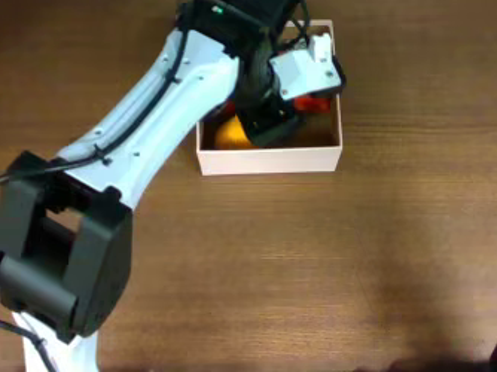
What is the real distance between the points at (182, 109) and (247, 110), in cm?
22.1
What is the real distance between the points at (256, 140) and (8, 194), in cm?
33.1
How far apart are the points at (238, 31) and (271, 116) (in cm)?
18.3
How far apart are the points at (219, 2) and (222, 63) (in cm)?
7.4
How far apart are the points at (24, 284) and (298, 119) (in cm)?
35.1
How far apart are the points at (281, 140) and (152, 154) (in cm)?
32.8
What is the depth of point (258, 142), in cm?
76.0
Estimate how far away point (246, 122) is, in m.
0.763
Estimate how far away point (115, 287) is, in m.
0.512
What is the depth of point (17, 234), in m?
0.481
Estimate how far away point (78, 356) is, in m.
0.591
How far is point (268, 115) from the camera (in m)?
0.758
